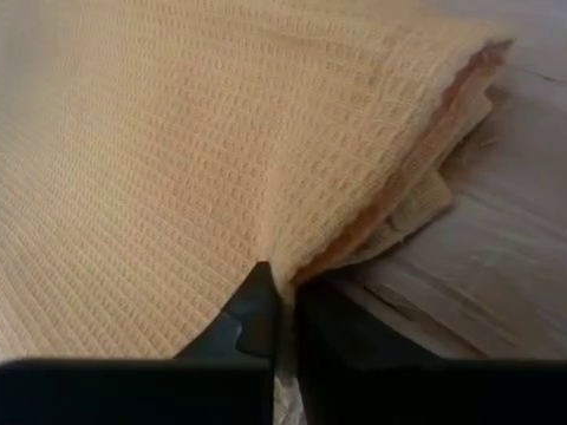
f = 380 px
Operator: How far into the scene is the surface at <102, 115>, counting from the camera, in centimetres? Digits only.
Robot: 16.2
Operator: How far into the scene is the surface at <325, 273>, counting from the camera, in centimetres? Digits only.
Robot: 10.3
Operator: How far into the scene is the surface at <267, 207>, counting from the camera, in centimetres? Digits only.
Robot: 11.3
Operator: How far into the scene is the surface at <86, 203>, counting from the camera, in centimetres? Digits only.
Robot: 15.6
